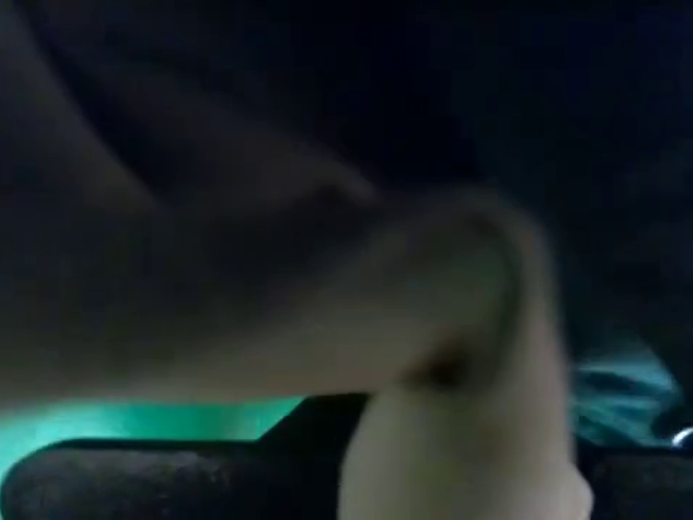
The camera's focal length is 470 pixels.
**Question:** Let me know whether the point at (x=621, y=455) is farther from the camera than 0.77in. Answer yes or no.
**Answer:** yes

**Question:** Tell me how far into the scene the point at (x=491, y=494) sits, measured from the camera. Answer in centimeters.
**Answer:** Depth: 5.1cm.

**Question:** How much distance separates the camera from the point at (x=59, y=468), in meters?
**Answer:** Its depth is about 0.035m.

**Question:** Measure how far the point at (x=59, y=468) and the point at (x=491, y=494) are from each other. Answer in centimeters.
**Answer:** It's about 4.2cm.

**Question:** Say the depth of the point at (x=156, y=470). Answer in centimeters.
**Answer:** Approximately 3.5cm.

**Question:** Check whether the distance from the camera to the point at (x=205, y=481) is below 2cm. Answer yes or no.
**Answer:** no

